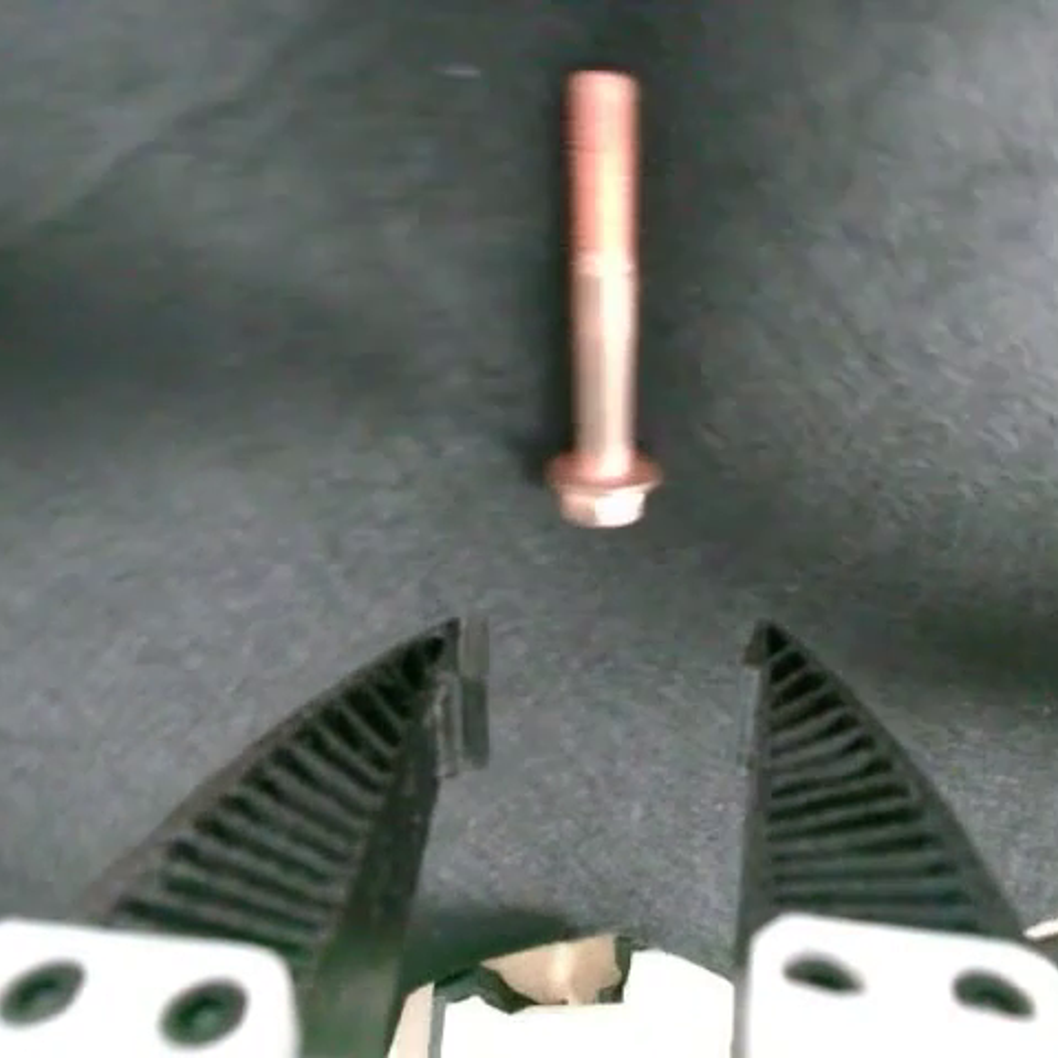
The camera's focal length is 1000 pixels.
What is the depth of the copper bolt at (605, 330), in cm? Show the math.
Physical span ≈ 7.2 cm
Edge pixels: (605, 71), (605, 527)
Apparent span = 527 - 71 = 456 px
Depth = focal length * physical span / apparent span = 1000 * 7.2 / 456 = 15.8 cm
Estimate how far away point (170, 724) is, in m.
0.220
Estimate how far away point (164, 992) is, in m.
0.071
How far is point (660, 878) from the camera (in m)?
0.242
